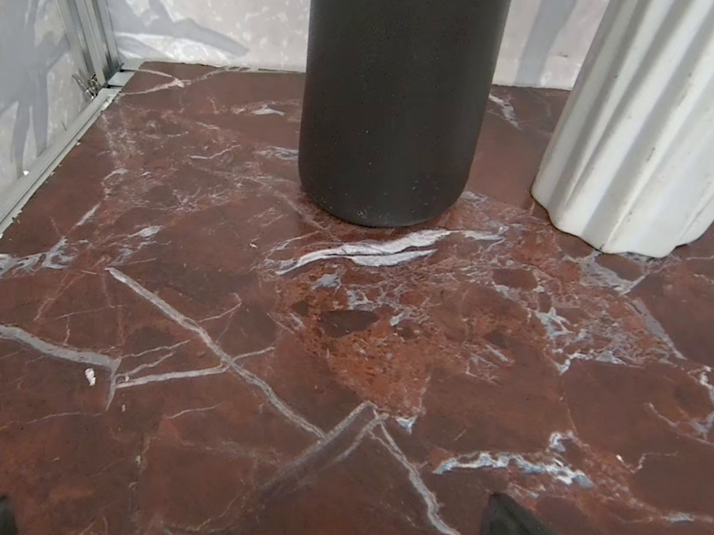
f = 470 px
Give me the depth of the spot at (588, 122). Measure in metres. 0.260 metres
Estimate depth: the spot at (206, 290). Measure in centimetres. 23.2 centimetres
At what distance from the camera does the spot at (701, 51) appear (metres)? 0.213 metres
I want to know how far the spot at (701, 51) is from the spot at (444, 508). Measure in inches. 7.4 inches
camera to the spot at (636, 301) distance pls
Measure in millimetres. 263 millimetres
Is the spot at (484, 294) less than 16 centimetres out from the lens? No
